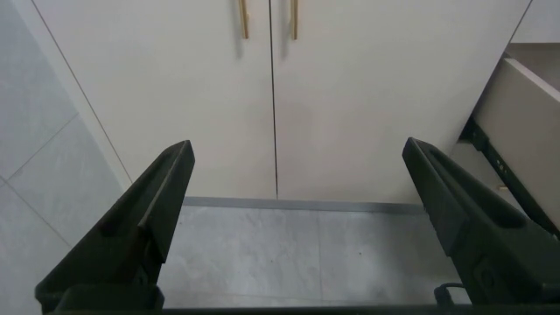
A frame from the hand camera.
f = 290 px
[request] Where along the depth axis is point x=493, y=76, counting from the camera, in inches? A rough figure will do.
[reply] 22 inches
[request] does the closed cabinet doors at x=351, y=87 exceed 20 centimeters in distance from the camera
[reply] Yes
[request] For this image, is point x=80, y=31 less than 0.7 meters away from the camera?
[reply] Yes
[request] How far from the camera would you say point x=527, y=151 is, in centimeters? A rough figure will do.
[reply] 47 centimeters
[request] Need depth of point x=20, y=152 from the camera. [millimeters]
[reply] 519 millimeters
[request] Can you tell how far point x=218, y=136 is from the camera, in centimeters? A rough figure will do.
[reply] 66 centimeters
